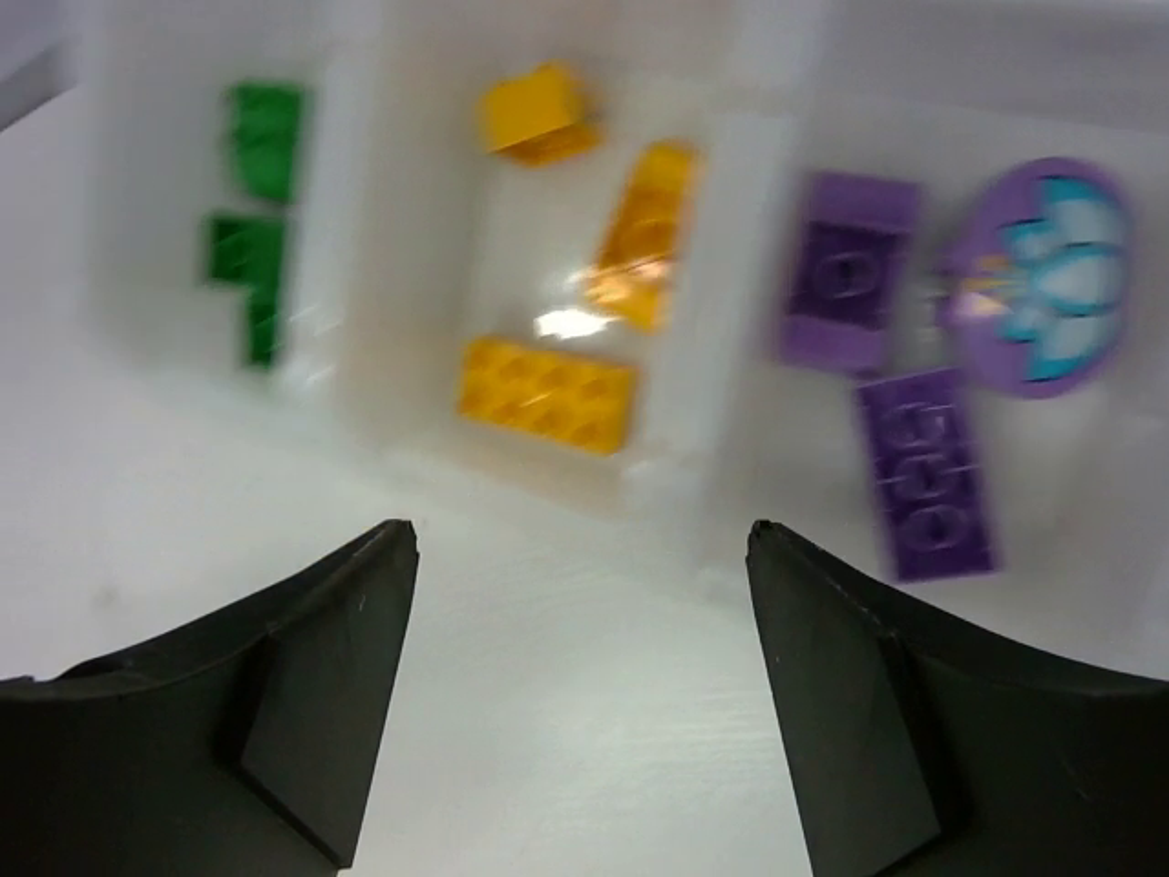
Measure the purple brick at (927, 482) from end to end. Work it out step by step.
True size ≈ 6.1 cm
Endpoints: (908, 377), (945, 576)
Apparent size = √((945 - 908)² + (576 - 377)²) = 202 px
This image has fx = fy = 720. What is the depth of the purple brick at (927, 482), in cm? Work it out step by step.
Depth = focal length · true size / apparent size = 720 · 6.1 / 202 = 21.7 cm
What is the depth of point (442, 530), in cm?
31.4
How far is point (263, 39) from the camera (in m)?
0.285
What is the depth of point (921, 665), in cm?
7.4
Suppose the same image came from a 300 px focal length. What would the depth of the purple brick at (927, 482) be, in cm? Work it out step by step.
Depth = focal length · true size / apparent size = 300 · 6.1 / 202 = 9.1 cm
